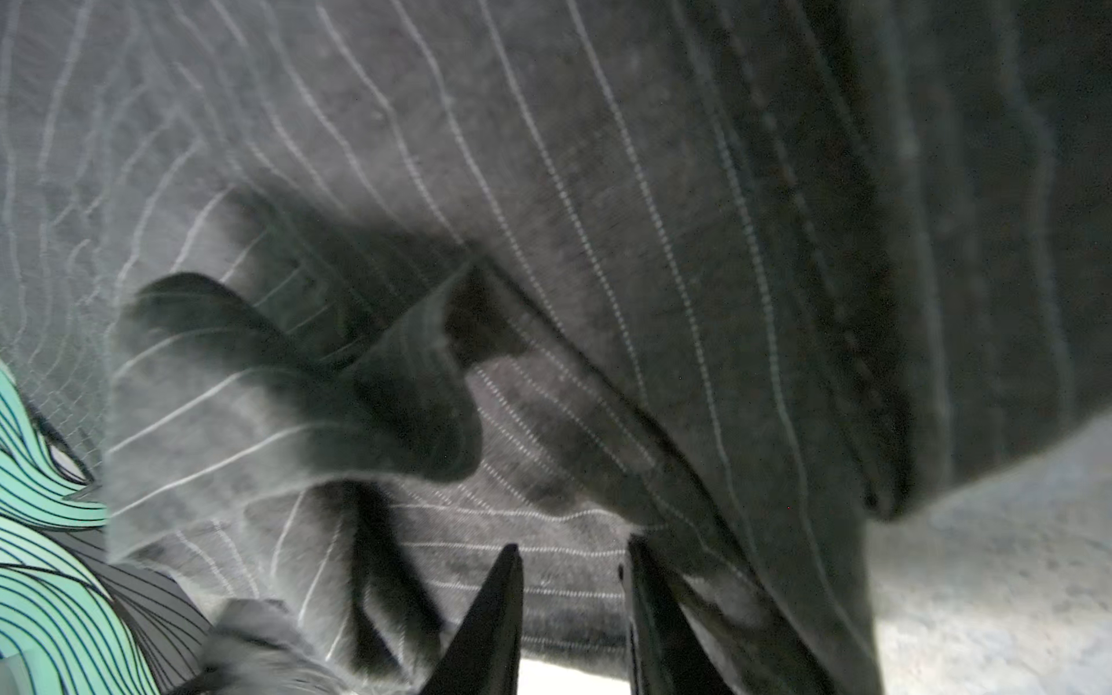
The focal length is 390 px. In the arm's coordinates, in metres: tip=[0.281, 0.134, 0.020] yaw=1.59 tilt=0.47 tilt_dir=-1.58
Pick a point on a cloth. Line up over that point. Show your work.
Cloth: at (785, 206)
Going straight down, the gripper lands at: (575, 546)
Gap right in the image ≈ 0.030 m
Gap up in the image ≈ 0.078 m
Image right, in the arm's axes = (cos(yaw), sin(yaw)) = (cos(1.59), sin(1.59)) = (-0.019, 1.000)
Image up, in the arm's axes = (-sin(yaw), cos(yaw)) = (-1.000, -0.019)
Move = gap right × image right + gap up × image up = 0.030 × (-0.019, 1.000) + 0.078 × (-1.000, -0.019) = (-0.079, 0.029) m
Target = tip + move = (0.281, 0.134) + (-0.079, 0.029) = (0.202, 0.163) m
Length of the move = √((-0.079)² + 0.029²) = 0.084 m
Lined up before moving (within 0.02 m)? 0.084 ≥ 0.02, so no
